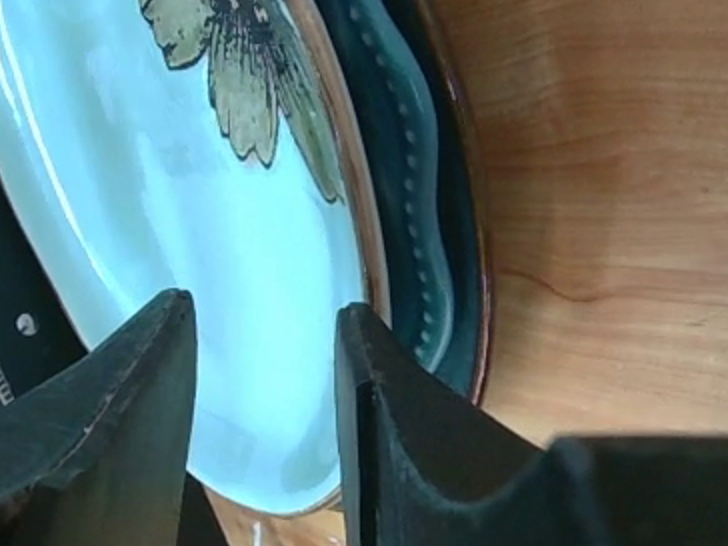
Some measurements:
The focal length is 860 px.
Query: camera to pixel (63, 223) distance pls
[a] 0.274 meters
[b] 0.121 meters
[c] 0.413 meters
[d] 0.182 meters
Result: [a]
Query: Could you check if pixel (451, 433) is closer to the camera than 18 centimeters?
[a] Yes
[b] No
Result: [a]
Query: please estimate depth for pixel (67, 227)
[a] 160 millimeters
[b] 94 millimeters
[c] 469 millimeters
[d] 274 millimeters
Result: [d]
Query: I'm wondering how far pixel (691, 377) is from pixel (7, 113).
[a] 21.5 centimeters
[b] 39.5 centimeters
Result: [a]
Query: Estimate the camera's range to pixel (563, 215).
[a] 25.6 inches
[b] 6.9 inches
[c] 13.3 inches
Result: [b]
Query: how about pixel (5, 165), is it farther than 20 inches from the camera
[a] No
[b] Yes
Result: [a]
